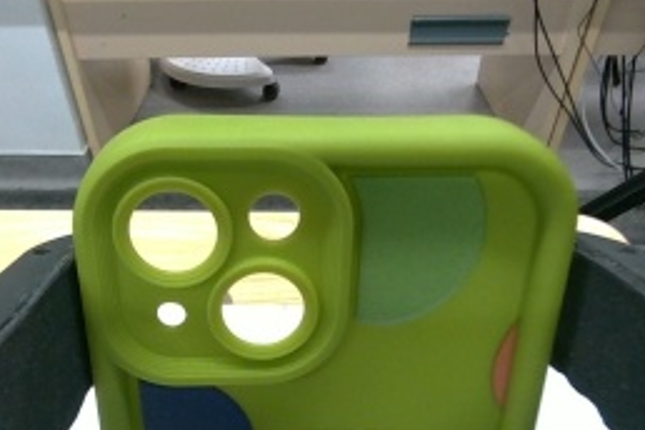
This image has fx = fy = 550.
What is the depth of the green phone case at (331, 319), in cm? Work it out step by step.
True span ≈ 7.2 cm
Opposite edges: (86, 319), (556, 319)
Apparent span = 556 − 86 = 470 px
Distance from the camera = focal length × true span / apparent span = 550 × 7.2 / 470 = 8.4 cm
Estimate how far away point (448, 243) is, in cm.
8.1
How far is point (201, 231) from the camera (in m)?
0.331
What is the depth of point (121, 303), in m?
0.083
